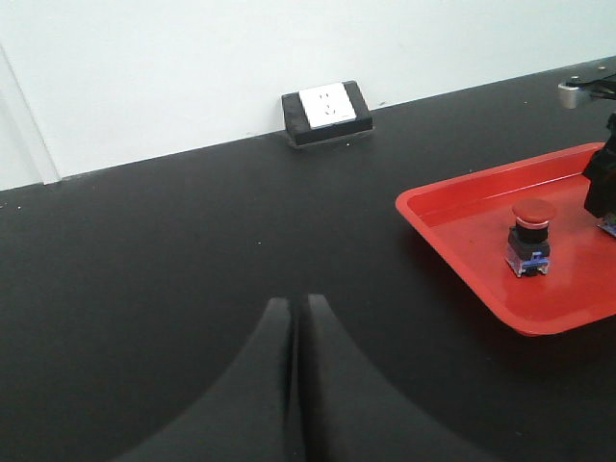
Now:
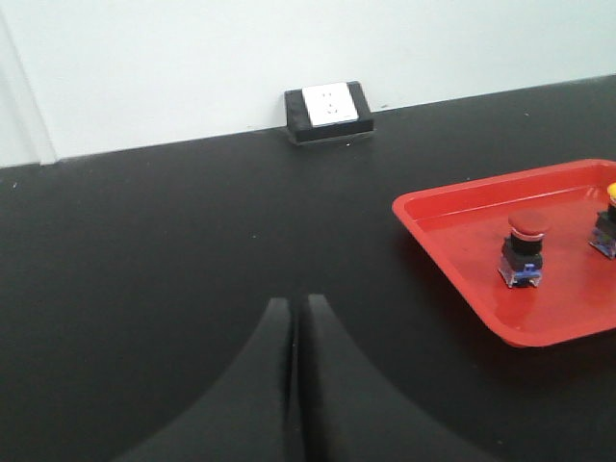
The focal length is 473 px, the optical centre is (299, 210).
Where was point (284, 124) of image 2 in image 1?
[283, 128]
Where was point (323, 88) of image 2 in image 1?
[320, 89]
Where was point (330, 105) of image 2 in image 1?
[328, 106]
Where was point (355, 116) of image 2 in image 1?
[353, 116]
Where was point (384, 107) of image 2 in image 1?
[382, 104]
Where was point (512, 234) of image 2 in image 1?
[517, 223]
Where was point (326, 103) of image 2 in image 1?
[324, 104]
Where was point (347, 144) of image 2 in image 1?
[347, 144]
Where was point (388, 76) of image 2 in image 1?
[384, 74]
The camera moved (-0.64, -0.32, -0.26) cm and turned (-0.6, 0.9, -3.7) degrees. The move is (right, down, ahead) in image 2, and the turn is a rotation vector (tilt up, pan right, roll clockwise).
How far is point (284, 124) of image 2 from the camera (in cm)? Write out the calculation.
Same point in image 1: (283, 128)
Lens distortion: small
Corrected for the turn = (283, 128) rotated by (0.6, -0.9, 3.7) degrees = (281, 122)
Disparity in x = 281 - 284 = -3 px, too small to triangulate
Depth: about 92.7 cm
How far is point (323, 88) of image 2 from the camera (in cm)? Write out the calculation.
Same point in image 1: (320, 89)
Lens distortion: small
Corrected for the turn = (320, 89) rotated by (0.6, -0.9, 3.7) degrees = (321, 85)
Disparity in y = 85 - 88 = -3 px, too small to triangulate
Depth: about 88.6 cm
